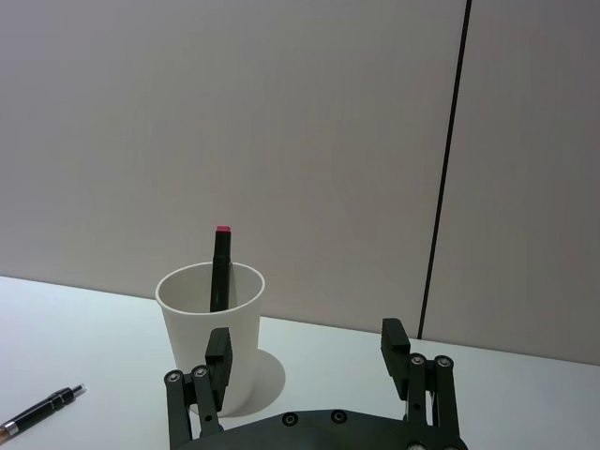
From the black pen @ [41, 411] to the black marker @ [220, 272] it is seven inches.
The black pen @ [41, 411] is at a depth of twelve inches.
